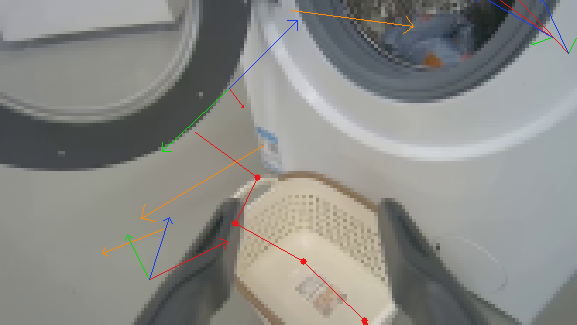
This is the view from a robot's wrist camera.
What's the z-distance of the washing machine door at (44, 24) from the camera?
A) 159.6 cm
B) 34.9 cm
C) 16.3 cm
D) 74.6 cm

B

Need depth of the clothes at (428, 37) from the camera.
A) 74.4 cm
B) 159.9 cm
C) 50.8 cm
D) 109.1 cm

C

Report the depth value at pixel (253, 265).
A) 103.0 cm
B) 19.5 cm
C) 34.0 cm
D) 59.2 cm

D

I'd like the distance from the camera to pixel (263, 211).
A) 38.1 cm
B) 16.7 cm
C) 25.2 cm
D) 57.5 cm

D

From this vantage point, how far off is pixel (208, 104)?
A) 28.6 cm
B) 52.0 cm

B

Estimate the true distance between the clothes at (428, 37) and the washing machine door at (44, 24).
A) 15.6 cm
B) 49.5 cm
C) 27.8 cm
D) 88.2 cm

B

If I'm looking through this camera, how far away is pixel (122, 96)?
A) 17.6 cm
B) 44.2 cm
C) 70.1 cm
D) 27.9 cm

B

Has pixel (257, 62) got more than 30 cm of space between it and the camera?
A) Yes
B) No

A

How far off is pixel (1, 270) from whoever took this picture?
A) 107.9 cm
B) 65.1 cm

B

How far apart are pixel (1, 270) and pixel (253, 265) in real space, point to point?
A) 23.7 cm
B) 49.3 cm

B

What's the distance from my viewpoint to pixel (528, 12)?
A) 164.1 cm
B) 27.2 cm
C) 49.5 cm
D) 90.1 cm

B

